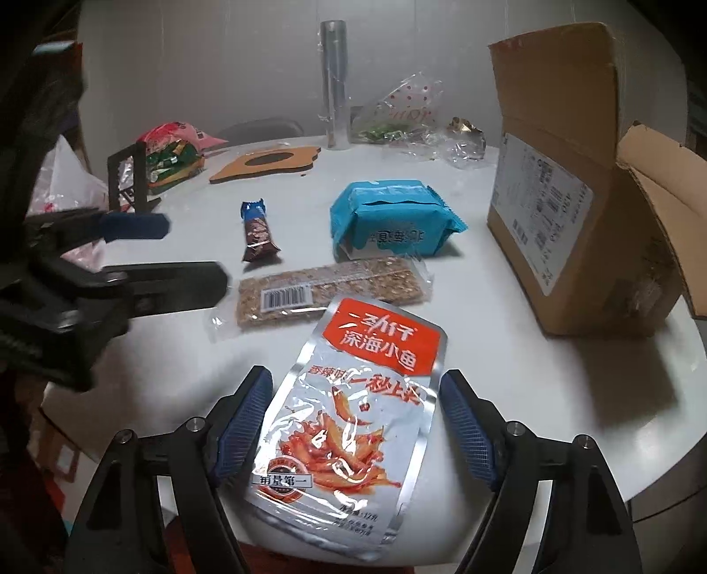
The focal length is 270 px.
How far away does the spot at x=525, y=209 sit from the point where this was shot (centimeters)? No need to be exact. Leave out the unit.
16
depth from camera for the spot at x=417, y=80
Answer in centimeters. No need to be exact. Leave out the unit.
40
how far away is the spot at x=228, y=296 from the camera in this shot
Answer in centimeters. No need to be exact. Leave out the unit.
17
Length of the straight line joining the spot at x=492, y=465 and the spot at x=393, y=165 (centimeters)? No need to be exact. Leave out the unit.
43
What's the depth to the spot at x=475, y=201 (centimeters)? No need to be exact. Leave out the unit.
29
For my depth test, please say which of the spot at x=492, y=465 and the spot at x=126, y=378 is the farther object.
spot at x=126, y=378
How far does the spot at x=475, y=201 sit from the spot at x=126, y=378 (centimeters)? No need to be exact. Leave out the unit.
38
How far is the spot at x=393, y=165 from where the picture was taken (centimeters)? No need to be exact. Leave out the unit.
40
